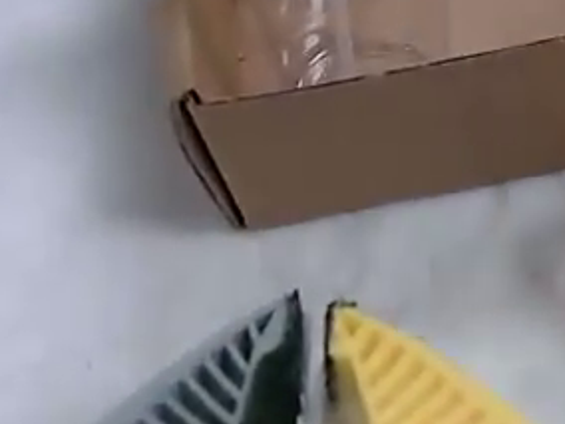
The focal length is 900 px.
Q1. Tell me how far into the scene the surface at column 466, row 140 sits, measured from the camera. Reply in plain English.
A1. Relative to the camera, the surface at column 466, row 140 sits at a depth of 8.6 inches.

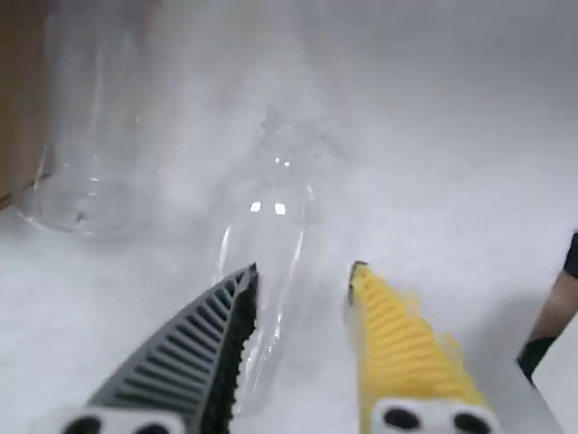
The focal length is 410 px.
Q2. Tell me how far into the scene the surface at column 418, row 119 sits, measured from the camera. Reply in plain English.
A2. Relative to the camera, the surface at column 418, row 119 sits at a depth of 5.9 inches.

